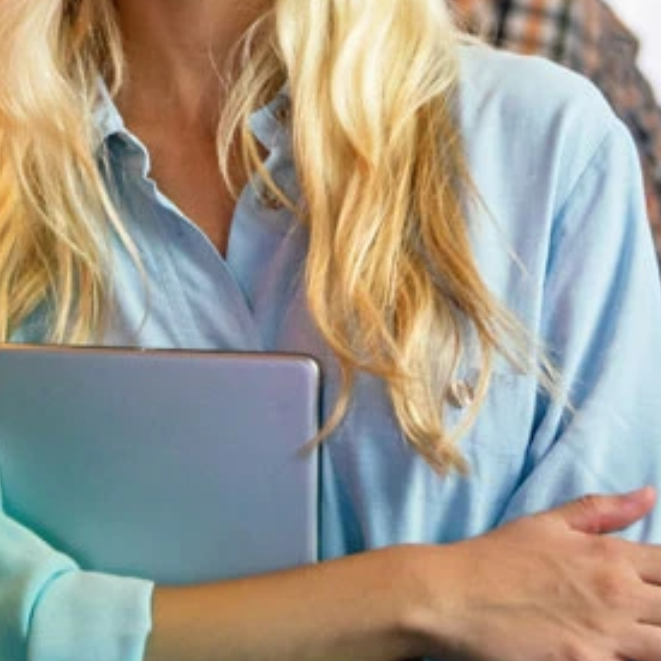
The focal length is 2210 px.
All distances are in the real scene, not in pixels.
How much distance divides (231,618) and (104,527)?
110 mm

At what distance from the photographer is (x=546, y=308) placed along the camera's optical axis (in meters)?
1.40

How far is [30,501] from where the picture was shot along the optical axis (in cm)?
137

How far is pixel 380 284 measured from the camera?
1390 mm

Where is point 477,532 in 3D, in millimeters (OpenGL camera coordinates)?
(90, -124, -1378)

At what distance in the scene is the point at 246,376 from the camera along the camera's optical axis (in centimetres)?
131

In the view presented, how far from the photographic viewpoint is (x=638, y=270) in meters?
1.40

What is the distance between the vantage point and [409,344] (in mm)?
1366

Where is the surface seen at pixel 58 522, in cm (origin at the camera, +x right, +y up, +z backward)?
(-17, -12, -137)

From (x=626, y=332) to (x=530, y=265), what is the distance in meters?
0.07

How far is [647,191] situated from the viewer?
8.66 ft

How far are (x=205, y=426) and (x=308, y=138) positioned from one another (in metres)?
0.22

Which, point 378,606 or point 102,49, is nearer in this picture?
point 378,606

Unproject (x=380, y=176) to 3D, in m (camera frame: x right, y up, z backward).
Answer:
(0.03, 0.10, -1.41)

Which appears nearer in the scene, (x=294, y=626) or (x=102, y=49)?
(x=294, y=626)

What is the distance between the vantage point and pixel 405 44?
1476 mm

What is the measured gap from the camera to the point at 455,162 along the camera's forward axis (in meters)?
1.42

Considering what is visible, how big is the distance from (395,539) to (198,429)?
5.8 inches

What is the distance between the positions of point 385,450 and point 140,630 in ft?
0.63

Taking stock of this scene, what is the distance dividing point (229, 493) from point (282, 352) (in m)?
0.10
